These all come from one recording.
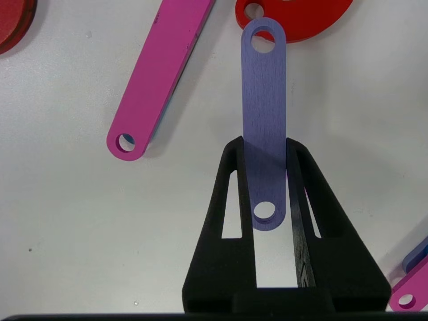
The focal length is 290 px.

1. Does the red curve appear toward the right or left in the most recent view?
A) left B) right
B
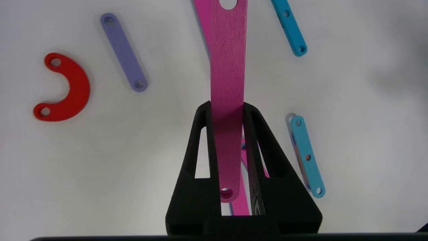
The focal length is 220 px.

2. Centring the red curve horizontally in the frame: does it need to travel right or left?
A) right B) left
A
